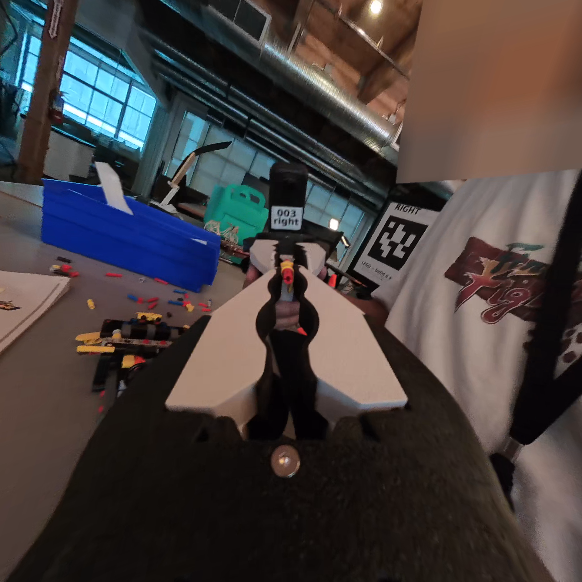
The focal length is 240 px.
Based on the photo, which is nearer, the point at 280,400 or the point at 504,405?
the point at 504,405

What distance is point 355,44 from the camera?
10.587 ft

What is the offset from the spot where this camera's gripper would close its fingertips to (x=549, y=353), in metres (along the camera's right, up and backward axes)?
(0.192, -0.061, -0.029)

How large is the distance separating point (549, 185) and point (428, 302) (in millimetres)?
152

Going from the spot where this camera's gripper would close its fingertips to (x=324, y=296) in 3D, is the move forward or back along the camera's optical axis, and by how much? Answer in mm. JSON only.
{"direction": "back", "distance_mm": 46}

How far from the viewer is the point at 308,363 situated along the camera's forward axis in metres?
0.07

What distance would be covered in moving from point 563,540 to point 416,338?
6.56 inches

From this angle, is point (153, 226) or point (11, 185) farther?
point (11, 185)

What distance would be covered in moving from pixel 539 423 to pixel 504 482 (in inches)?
2.10

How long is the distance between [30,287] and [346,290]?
8.311ft

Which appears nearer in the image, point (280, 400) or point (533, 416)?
point (533, 416)

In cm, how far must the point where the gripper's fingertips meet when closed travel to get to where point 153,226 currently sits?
38.4

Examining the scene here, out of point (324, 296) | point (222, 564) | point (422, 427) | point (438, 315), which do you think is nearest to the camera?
point (222, 564)

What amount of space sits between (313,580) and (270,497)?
12mm

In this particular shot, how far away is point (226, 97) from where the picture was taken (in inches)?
195.30

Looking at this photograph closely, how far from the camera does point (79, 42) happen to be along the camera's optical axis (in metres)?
4.57

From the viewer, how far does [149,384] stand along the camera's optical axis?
2.72 inches

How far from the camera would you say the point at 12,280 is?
0.28 m

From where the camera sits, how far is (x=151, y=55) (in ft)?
15.78

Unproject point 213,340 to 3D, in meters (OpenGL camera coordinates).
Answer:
(-0.027, -0.017, -0.083)

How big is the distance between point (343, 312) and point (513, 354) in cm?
19.7

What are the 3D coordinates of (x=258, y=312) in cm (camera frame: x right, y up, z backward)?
(-1.3, -0.9, -9.6)

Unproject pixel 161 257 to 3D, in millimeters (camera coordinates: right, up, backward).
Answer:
(-244, 63, -458)

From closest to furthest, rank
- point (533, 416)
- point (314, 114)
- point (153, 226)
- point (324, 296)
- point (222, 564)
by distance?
point (222, 564), point (324, 296), point (533, 416), point (153, 226), point (314, 114)

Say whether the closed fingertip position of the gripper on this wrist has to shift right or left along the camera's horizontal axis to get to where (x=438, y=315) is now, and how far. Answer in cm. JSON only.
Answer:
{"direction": "right", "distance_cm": 16.2}

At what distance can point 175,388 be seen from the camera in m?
0.07

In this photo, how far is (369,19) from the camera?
2808mm
